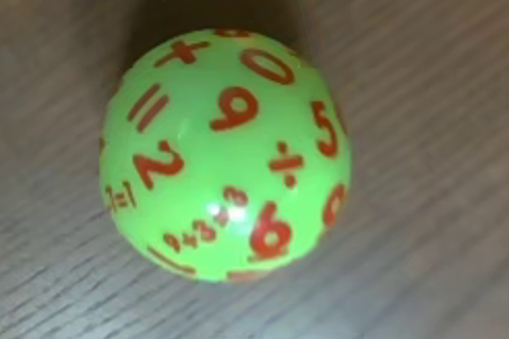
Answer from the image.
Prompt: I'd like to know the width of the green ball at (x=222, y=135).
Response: Close to 5.9 centimeters.

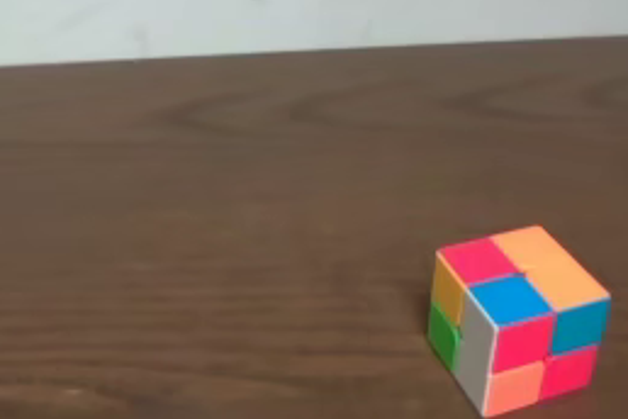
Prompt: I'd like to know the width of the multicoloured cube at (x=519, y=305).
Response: Close to 7.3 centimeters.

